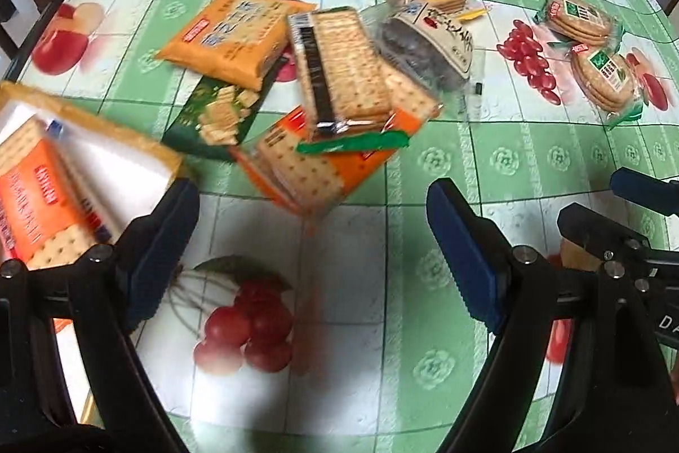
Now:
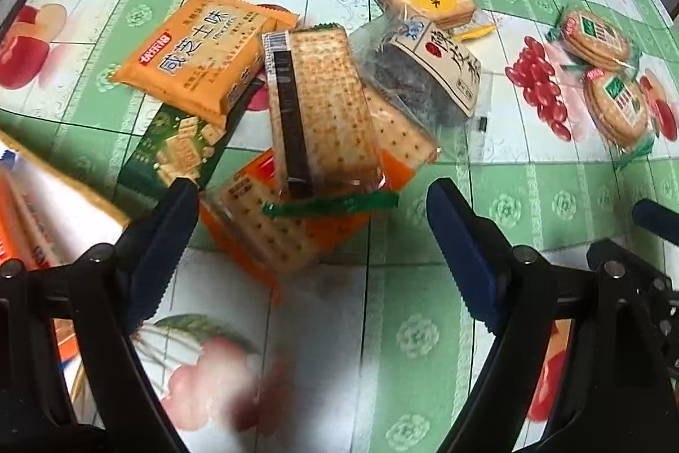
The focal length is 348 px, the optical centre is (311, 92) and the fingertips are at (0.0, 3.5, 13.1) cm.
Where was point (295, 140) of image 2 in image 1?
[322, 91]
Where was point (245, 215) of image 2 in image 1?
[279, 160]
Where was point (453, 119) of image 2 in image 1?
[451, 82]
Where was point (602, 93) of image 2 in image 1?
[587, 64]
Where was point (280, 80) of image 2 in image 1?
[306, 47]
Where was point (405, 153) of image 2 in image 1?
[412, 107]
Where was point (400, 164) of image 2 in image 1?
[409, 115]
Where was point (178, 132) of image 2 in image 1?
[217, 99]
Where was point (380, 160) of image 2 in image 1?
[392, 105]
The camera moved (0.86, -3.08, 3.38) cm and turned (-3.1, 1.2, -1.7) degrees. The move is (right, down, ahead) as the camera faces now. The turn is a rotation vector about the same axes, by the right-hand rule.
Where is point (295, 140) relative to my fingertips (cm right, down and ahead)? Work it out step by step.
Same point in image 1: (322, 91)
Lens distortion: small
Corrected for the turn = (322, 91) rotated by (3.1, -1.2, 1.7) degrees = (315, 72)
Parallax in y = 72 - 140 = -68 px
Pixels from centre = 72 - 92 = -20 px
Depth = (focal length * move down - pixels from centre * move ahead) / parallax = (348 * (-3.08) - (-20) * 3.38) / (-68) = (-1071.84 - (-67.6)) / (-68) = -1004.24 / (-68) = 14.8 cm
Right of the camera = (x - centre x) * depth / focal length = (295 - 311) * 14.8 / 348 = -0.7 cm
Down from the camera = (y - centre y) * depth / focal length = (140 - 92) * 14.8 / 348 = 2.0 cm
Offset = (right, down, depth) - fingertips = (-0.7, 2.0, 14.8) - (0.0, 3.5, 13.1) = (-0.7, -1.5, 1.7) cm
Would the fingertips close on that exact spot? no
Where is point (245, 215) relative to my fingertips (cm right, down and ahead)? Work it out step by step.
Same point in image 1: (279, 160)
Lens distortion: too large to triangulate
Depth by eye: about 14.9 cm
Right of the camera: about -3.0 cm
Down from the camera: about 5.6 cm
Offset = (right, down, depth) - fingertips = (-3.0, 5.6, 14.9) - (0.0, 3.5, 13.1) = (-3.0, 2.1, 1.8) cm
Would the fingertips close on that exact spot? no
